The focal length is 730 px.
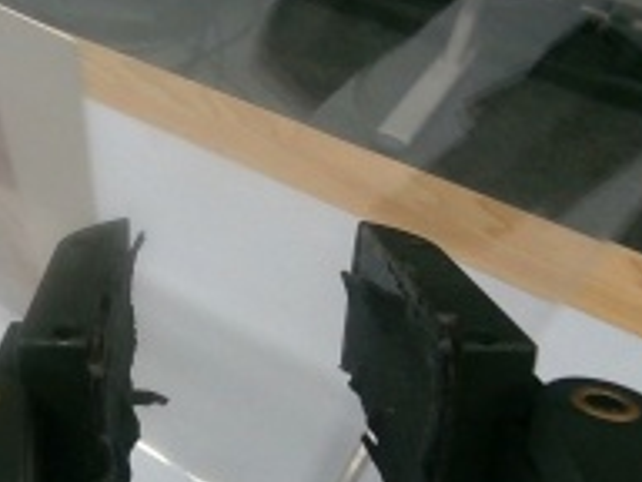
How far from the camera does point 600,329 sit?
347 mm

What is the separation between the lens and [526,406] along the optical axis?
0.264 feet

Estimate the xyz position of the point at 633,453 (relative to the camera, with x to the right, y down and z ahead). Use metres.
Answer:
(0.026, 0.019, 0.070)

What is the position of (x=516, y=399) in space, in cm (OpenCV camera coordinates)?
(2.0, 1.7, 8.1)

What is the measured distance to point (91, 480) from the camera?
0.07 m

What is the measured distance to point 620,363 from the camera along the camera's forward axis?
1.100 feet

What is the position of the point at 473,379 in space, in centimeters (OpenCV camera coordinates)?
(1.5, 1.4, 7.9)

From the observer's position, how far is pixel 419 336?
0.283 ft

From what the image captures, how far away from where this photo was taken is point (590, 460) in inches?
2.67

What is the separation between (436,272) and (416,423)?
0.02 metres

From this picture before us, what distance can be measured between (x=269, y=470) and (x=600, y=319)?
0.20 metres

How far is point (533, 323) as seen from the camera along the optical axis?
34.0cm

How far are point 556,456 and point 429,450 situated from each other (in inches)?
0.59

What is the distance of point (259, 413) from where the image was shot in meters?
0.28

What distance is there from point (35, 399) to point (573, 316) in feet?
1.02

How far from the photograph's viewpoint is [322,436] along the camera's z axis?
0.905 ft
